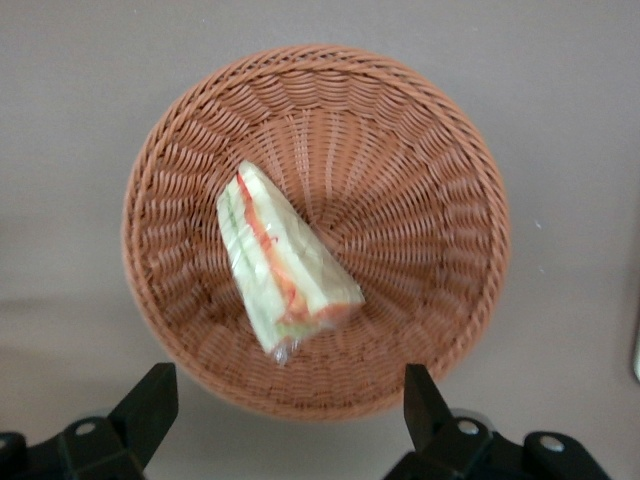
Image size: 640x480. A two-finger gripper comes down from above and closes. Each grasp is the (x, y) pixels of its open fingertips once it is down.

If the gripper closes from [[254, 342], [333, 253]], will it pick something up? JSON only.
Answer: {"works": true}

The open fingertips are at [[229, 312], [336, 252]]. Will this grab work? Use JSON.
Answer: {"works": true}

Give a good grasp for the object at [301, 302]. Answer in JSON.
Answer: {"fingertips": [[229, 312], [323, 244]]}

